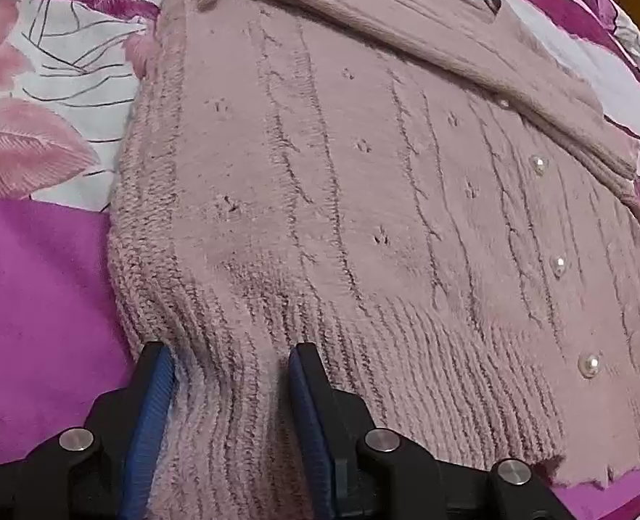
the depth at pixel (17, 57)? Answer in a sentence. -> Its depth is about 0.139 meters.
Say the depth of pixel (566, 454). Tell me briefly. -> Roughly 0.147 meters.
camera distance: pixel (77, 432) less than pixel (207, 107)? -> Yes
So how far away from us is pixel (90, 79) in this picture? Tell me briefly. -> About 0.150 meters.
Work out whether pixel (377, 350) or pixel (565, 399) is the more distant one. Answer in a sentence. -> My answer is pixel (565, 399).
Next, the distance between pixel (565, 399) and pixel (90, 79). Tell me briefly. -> About 0.243 meters.
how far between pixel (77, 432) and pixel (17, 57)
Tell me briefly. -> Looks like 0.157 meters.
